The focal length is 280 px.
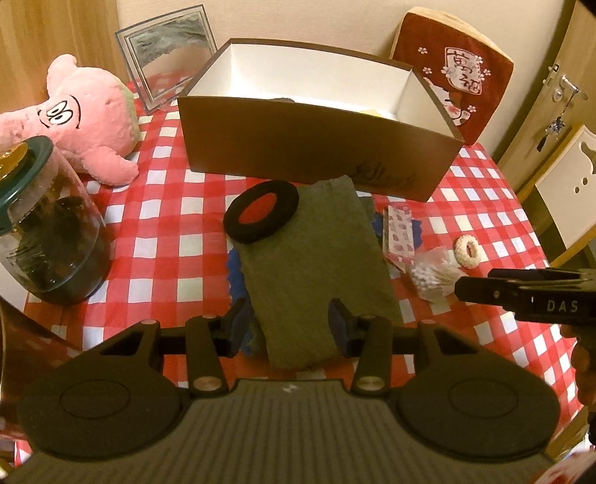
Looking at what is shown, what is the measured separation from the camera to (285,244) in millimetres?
281

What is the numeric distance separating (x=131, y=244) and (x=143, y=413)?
0.294 metres

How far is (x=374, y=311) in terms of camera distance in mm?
250

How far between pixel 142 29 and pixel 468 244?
0.644m

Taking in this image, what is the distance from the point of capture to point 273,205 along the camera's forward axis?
0.974ft

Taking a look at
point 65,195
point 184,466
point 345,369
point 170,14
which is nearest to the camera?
point 184,466

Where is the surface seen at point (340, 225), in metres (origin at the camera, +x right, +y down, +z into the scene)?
(0.052, -0.012, 0.284)

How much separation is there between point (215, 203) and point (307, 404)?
1.022 ft

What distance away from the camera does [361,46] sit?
562 millimetres

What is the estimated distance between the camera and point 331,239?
279mm

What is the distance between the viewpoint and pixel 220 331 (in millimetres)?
100

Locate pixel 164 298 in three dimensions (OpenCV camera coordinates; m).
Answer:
(-0.131, 0.062, 0.265)

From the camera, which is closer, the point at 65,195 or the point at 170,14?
the point at 65,195

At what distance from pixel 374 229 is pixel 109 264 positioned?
0.305 metres

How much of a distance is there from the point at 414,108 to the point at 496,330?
37.8 centimetres

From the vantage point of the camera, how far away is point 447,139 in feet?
0.916

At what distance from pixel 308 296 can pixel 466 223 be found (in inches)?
11.43

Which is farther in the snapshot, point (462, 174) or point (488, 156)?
point (488, 156)

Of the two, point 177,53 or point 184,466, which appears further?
point 177,53

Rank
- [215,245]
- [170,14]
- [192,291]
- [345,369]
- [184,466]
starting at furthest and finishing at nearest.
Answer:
1. [170,14]
2. [215,245]
3. [192,291]
4. [345,369]
5. [184,466]

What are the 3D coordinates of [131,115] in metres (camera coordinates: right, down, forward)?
(-0.225, -0.174, 0.322)

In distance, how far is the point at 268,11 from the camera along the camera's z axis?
1.547 ft

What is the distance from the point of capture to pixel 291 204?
29.6 cm
